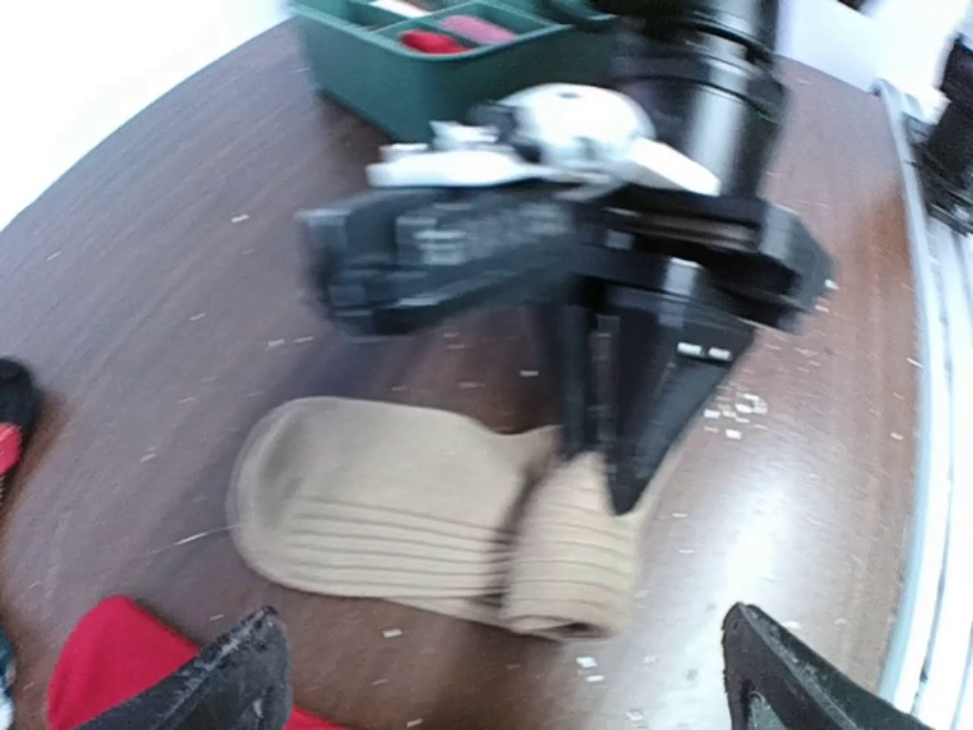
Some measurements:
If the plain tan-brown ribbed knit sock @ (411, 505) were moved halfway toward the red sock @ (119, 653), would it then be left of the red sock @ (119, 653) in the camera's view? No.
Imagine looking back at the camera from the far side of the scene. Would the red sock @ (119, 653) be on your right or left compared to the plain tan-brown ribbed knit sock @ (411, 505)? Right.
